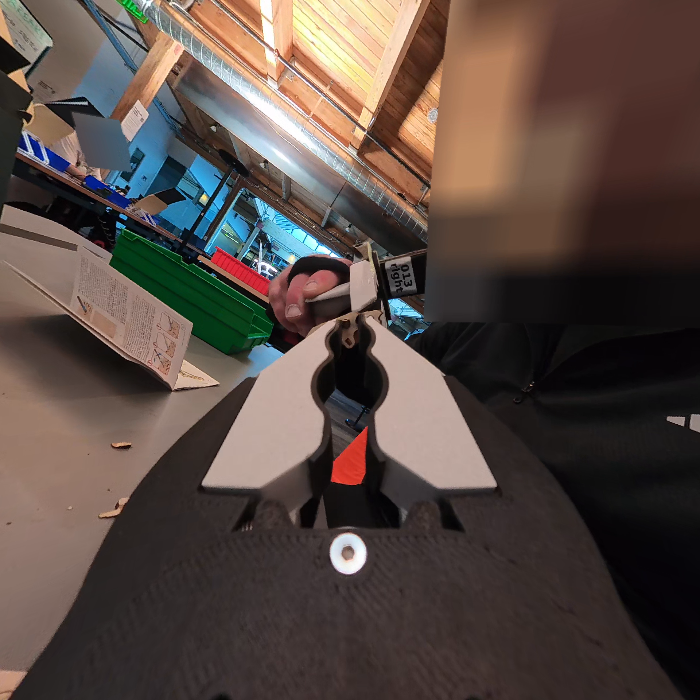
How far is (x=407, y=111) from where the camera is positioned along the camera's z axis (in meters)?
3.420

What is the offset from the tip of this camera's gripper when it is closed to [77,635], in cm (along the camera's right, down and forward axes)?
(-4.1, 5.8, -10.8)

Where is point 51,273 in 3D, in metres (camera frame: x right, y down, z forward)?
(-0.440, -0.113, 0.433)

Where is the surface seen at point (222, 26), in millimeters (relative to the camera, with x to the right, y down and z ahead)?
(-1542, -3932, 3565)

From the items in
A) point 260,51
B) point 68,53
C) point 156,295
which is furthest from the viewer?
point 68,53

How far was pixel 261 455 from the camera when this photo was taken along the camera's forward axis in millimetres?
70

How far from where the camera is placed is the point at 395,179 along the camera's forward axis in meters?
4.338

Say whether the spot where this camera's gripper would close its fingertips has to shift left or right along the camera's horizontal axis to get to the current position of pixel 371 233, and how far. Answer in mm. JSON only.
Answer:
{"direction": "right", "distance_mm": 342}

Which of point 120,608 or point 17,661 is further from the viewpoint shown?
point 17,661

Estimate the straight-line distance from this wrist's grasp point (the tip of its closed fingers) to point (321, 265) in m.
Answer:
0.119

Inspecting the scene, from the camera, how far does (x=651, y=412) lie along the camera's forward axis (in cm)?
20.6

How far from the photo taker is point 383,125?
3.815 m

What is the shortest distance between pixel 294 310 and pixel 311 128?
4.346 metres

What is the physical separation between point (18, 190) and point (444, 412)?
3394mm

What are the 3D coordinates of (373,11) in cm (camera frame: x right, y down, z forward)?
(21.2, -305.9, 265.1)

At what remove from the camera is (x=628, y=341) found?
0.245m

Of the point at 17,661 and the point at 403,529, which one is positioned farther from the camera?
the point at 17,661

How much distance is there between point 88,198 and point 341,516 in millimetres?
3196

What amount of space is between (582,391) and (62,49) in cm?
780.1

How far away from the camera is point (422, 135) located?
3.609 metres

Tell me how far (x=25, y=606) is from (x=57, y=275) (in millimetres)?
498

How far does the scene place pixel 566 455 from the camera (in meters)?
0.227

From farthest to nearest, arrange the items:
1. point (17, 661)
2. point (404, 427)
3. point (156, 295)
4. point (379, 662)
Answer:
1. point (156, 295)
2. point (17, 661)
3. point (404, 427)
4. point (379, 662)

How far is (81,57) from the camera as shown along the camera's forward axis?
180.80 inches

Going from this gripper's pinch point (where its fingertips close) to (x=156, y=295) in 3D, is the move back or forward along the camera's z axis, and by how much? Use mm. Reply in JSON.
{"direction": "forward", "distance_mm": 396}

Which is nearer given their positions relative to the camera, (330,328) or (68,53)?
(330,328)

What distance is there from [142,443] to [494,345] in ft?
1.211
